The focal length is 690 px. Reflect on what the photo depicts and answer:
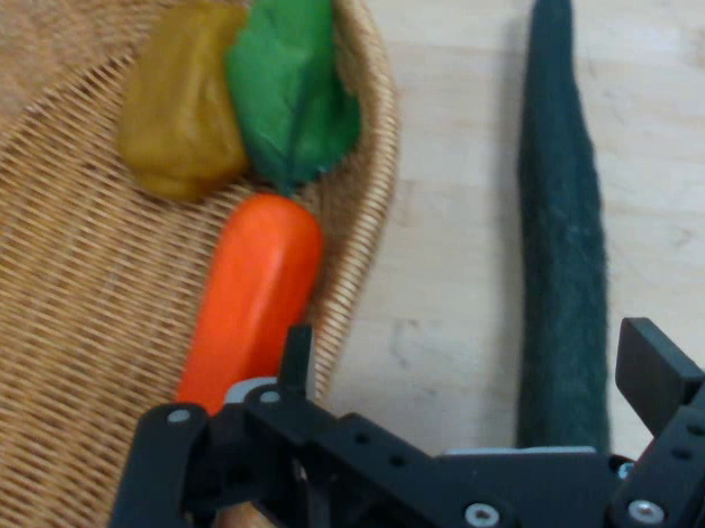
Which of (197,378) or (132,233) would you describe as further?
(132,233)

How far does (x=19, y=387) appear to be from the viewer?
0.327m

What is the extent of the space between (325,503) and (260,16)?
0.217 meters

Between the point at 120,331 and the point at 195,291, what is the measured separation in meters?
0.040

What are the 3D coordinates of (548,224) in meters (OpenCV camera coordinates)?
(0.078, -0.016, 0.275)

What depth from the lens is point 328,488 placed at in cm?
11.5

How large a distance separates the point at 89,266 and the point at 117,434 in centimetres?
8.3

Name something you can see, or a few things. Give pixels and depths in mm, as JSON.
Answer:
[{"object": "cucumber", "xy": [562, 253], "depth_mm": 271}, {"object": "carrot", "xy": [254, 299], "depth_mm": 276}]

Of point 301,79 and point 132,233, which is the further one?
point 132,233

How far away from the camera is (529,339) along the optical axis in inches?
10.56

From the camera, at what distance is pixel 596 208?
28.0cm

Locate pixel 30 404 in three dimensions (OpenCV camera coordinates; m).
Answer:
(-0.150, 0.066, 0.324)

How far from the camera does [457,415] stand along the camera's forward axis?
29.8 centimetres

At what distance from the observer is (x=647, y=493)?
0.097 m

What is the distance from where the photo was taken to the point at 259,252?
280 millimetres

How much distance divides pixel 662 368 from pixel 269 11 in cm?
20.0

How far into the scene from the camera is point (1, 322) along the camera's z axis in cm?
33.7

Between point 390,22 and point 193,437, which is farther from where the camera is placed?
point 390,22
